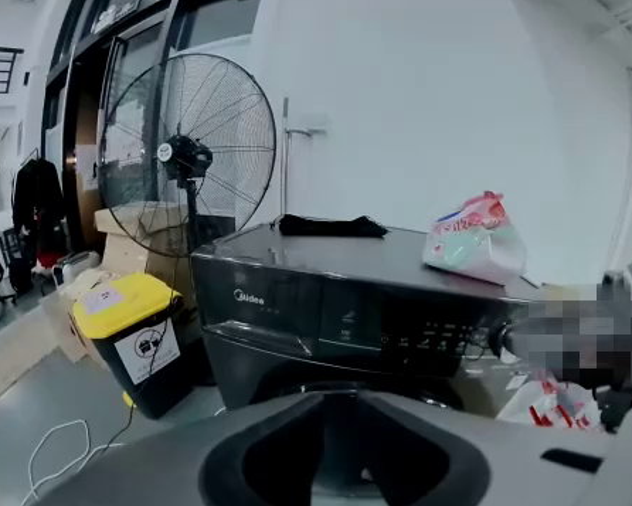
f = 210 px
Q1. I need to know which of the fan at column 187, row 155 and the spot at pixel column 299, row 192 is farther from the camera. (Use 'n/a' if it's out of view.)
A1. spot at pixel column 299, row 192

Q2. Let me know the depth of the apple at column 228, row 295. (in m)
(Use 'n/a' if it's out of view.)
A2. n/a

